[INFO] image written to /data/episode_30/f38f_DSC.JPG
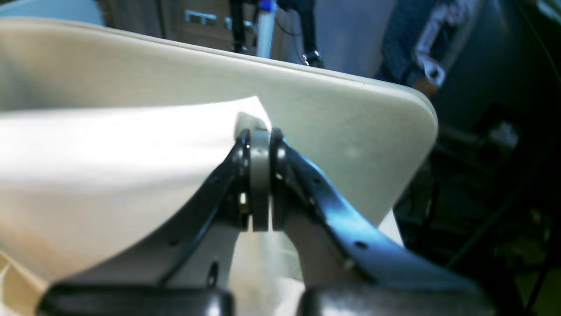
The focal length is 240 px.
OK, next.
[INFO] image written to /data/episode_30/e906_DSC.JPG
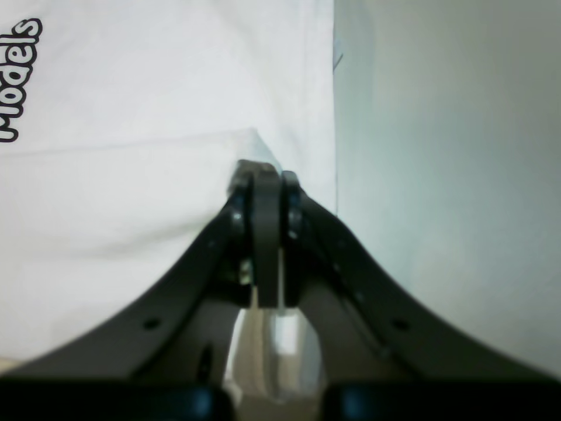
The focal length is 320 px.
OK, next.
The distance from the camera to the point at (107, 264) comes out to 18.9 centimeters.
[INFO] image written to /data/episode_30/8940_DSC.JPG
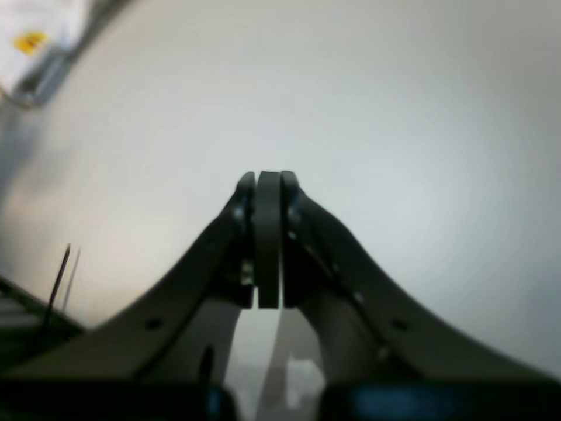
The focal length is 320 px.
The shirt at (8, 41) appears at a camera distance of 31.7 centimeters.
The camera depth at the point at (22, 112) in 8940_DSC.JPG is 31.7 centimeters.
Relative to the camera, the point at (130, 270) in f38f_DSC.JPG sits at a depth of 4.8 centimeters.
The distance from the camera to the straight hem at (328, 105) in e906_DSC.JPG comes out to 17.8 centimeters.
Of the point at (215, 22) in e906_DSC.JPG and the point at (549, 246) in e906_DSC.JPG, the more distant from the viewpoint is the point at (215, 22) in e906_DSC.JPG.
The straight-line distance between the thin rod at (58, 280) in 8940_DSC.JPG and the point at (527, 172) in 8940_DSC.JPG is 34.4 centimeters.
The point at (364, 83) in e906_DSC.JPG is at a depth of 18.5 centimeters.
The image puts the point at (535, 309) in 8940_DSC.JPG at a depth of 17.3 centimeters.
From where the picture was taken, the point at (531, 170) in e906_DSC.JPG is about 16.0 centimeters away.
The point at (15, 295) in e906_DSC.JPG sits 19.2 centimeters from the camera.
